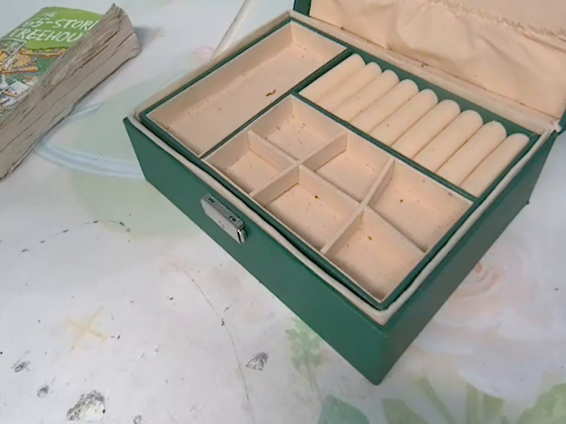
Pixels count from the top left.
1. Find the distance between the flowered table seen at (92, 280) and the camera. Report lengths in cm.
About 34 centimetres
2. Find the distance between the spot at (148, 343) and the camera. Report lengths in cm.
About 30 centimetres
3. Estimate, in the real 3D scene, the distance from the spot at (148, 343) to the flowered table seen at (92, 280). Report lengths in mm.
About 67 millimetres
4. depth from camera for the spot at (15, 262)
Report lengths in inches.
About 14 inches
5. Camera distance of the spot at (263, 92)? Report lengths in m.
About 0.38 metres
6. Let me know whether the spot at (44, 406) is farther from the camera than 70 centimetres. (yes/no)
No
